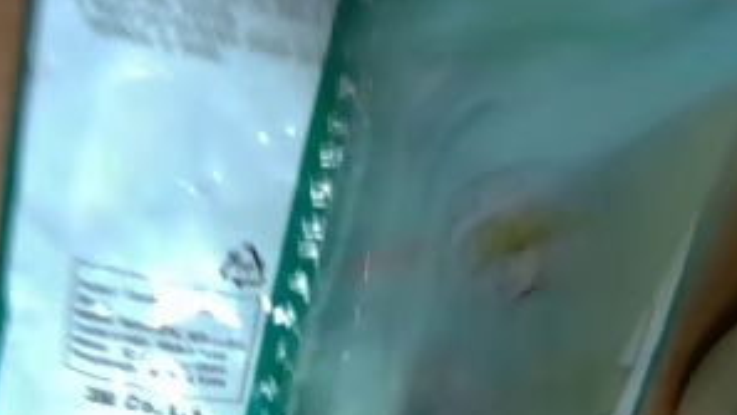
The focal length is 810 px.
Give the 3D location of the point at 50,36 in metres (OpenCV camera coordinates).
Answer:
(-0.054, -0.029, 0.144)

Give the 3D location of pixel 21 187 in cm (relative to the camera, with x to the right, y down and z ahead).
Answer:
(-6.2, -0.4, 15.2)

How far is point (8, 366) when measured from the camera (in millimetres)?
160

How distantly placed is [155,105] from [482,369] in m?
0.075

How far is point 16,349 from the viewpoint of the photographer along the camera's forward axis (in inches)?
6.26

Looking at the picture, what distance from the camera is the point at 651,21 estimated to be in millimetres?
137

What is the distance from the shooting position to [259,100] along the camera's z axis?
0.145 meters

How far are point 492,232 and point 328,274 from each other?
0.107 feet

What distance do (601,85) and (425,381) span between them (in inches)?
2.40

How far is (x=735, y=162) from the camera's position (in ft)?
0.531

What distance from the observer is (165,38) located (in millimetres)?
142

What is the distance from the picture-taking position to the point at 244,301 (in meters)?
0.154

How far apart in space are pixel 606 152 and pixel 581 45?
0.063 ft

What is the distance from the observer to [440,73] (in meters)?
0.139

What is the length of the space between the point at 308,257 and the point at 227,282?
0.016 metres

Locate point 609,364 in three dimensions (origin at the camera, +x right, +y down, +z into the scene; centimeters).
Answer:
(4.8, 3.1, 15.5)

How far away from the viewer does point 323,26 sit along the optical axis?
14.2 cm

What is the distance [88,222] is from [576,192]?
0.290 feet
